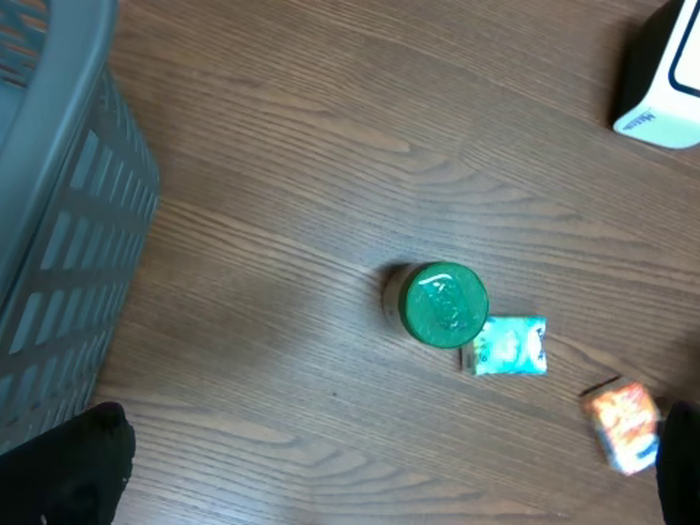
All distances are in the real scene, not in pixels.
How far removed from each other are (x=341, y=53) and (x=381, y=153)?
0.099 m

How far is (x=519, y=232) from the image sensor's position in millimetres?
451

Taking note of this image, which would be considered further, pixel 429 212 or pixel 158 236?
pixel 429 212

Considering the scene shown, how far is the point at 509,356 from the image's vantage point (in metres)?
0.412

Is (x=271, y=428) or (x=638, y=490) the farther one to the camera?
(x=638, y=490)

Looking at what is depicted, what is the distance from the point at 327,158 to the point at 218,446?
10.64 inches

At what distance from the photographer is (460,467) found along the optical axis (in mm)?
435

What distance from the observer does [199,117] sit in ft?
1.367

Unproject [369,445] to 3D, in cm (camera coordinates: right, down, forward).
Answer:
(1.8, 16.5, 42.5)

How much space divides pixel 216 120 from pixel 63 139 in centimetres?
29.5

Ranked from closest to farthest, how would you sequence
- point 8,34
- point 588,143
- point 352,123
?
point 8,34, point 352,123, point 588,143

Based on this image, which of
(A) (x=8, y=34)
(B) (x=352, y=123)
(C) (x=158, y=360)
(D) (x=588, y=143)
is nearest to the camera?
(A) (x=8, y=34)

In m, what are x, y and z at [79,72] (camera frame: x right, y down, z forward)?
(-0.079, -0.056, 0.140)

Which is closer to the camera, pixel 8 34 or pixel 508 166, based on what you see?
pixel 8 34

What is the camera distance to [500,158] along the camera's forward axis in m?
0.451

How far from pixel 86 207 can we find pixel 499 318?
33.1cm

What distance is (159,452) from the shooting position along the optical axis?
1.323 feet

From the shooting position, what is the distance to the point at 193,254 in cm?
41.2

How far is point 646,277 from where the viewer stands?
46.6cm

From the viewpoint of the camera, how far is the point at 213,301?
0.412 m

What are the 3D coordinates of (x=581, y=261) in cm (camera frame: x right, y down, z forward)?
(22.7, -0.1, 45.8)

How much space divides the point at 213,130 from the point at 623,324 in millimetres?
432

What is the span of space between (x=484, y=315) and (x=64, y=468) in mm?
317
